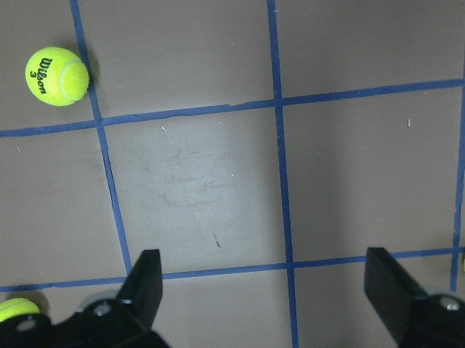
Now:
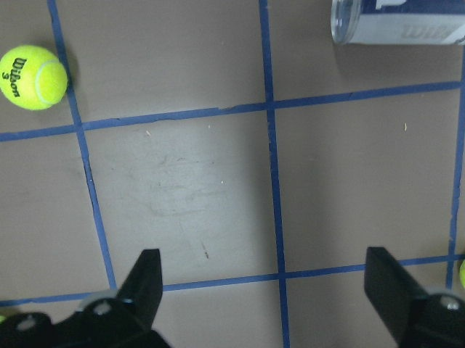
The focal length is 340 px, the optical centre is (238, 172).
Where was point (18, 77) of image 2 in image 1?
[44, 75]
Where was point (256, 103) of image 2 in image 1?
[265, 100]
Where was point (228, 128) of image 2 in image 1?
[238, 124]
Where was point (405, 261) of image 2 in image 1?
[410, 253]
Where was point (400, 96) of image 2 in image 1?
[404, 92]
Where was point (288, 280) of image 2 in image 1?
[296, 269]
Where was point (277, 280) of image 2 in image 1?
[285, 270]
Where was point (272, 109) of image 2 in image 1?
[280, 106]
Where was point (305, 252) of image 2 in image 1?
[312, 243]
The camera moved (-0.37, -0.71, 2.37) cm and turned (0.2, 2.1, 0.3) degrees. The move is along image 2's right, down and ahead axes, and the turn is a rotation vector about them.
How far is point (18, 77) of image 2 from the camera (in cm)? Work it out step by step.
Same point in image 1: (44, 75)
Lens distortion: small
Corrected for the turn = (44, 75) rotated by (-0.2, -2.1, -0.3) degrees = (27, 75)
Parallax in x = 27 - 18 = 9 px, too small to triangulate
Estimated depth ≈ 34.5 cm
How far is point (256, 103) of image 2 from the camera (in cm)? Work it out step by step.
Same point in image 1: (265, 100)
Lens distortion: small
Corrected for the turn = (265, 100) rotated by (-0.2, -2.1, -0.3) degrees = (252, 101)
Parallax in x = 252 - 256 = -4 px, too small to triangulate
Estimated depth ≈ 42.0 cm
